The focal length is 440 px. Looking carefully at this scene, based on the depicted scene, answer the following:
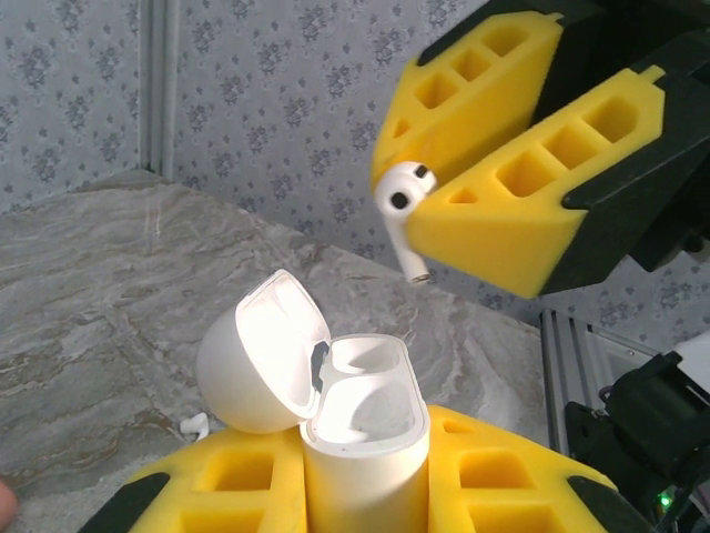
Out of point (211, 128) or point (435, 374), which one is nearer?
point (435, 374)

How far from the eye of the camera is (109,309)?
0.456 meters

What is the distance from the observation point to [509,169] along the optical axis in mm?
95

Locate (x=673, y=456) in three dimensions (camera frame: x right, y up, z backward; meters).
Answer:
(0.235, -0.139, -0.316)

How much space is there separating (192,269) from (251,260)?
0.082 meters

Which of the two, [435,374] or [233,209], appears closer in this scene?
[435,374]

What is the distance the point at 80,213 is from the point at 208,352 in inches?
24.92

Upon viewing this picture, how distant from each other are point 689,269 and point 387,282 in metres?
0.435

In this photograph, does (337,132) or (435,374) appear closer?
(435,374)

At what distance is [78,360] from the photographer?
0.395 meters

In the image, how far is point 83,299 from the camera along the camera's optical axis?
45.9cm

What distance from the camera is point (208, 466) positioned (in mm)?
65

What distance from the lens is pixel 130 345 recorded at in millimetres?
424

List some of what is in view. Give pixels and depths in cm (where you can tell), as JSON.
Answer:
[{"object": "white charging case", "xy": [366, 416]}, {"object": "lid", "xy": [272, 350], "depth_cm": 7.1}]

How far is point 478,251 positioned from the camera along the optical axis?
0.320ft

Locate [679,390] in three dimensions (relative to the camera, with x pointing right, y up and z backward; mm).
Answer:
(247, -93, -326)

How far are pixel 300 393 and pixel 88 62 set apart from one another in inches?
28.57

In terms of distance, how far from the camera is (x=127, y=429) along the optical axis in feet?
1.155
